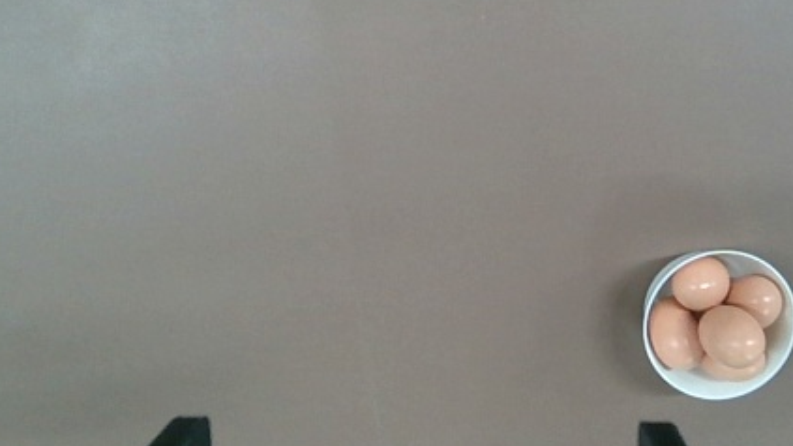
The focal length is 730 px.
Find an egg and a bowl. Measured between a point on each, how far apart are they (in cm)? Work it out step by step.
Egg: at (702, 282), depth ≈ 55.0 cm
Bowl: at (692, 381), depth ≈ 56.4 cm
Difference in the image plane ≈ 8.0 cm
Depth difference = 56.4 - 55.0 = 1.4 cm
Straight-line distance = √(difference in the image plane² + depth difference²) = √(8.0² + 1.4²) = 8.1 cm
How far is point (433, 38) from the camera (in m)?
0.563
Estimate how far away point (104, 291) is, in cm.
58.5
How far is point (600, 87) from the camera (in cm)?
57.0
